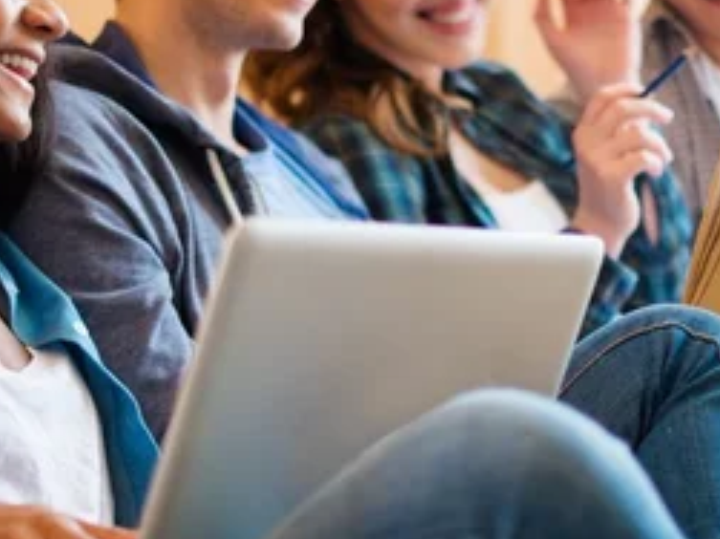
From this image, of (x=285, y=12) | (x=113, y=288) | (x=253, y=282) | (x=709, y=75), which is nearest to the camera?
(x=253, y=282)

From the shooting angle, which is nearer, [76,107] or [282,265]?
[282,265]

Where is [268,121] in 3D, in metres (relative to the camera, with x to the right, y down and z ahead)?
(-0.09, -0.15, 2.15)

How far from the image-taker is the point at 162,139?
1921 millimetres

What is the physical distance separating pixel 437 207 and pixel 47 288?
757 mm

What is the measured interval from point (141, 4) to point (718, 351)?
0.75m

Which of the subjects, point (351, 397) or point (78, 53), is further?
point (78, 53)

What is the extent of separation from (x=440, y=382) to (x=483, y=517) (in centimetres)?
19

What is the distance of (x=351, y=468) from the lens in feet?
3.70

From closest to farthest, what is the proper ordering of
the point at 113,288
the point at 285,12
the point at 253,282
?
the point at 253,282, the point at 113,288, the point at 285,12

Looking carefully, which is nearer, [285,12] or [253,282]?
[253,282]

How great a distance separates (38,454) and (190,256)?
0.38 meters

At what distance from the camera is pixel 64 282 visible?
1711mm

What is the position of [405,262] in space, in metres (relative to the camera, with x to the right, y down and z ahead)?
(0.02, 0.00, 1.16)

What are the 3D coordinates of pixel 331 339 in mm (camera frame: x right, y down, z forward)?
(-15, 37, 1154)

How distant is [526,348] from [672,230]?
1116 mm

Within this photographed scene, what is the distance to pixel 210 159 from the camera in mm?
1930

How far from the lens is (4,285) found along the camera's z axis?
5.27ft

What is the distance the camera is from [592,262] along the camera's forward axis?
50.4 inches

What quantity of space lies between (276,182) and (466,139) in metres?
0.38

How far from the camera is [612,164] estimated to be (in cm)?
222

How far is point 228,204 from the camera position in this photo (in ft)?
6.29

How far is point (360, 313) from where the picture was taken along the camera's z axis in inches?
45.8
